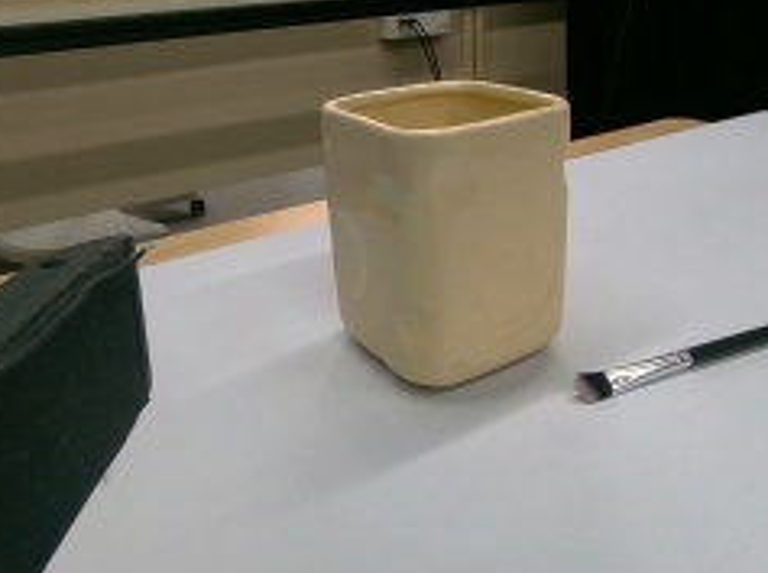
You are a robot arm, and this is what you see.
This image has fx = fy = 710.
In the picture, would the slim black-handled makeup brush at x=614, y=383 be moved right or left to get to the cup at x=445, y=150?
left
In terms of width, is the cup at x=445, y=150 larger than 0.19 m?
no
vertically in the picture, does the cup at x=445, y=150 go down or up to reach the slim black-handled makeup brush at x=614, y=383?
down
